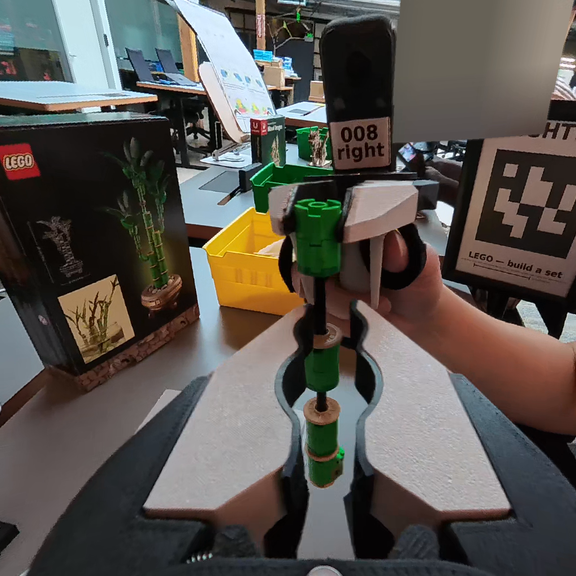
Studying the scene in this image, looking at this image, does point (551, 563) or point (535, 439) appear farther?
point (535, 439)

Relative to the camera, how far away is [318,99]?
4.12 meters

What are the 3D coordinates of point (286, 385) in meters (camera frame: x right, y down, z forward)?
(0.000, 0.026, 0.094)

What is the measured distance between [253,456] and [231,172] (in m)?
1.32

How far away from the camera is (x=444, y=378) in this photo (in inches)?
3.41

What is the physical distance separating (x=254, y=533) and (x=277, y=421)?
0.073 feet

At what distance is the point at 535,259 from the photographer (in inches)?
23.18

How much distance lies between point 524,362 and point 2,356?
60.7cm

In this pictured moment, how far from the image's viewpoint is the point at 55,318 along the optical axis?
0.39 meters

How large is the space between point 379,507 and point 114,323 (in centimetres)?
43.5

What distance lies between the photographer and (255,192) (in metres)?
0.83

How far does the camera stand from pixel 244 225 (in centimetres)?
69.7

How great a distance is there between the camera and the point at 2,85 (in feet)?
8.68

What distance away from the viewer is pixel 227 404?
86mm

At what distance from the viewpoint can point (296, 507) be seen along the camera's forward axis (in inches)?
11.76

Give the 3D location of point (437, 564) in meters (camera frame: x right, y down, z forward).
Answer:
(0.022, 0.040, 0.045)

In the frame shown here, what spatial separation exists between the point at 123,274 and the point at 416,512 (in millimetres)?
437

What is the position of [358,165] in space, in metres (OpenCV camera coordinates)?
(0.051, -0.082, 0.258)

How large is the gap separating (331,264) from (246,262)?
0.43 metres
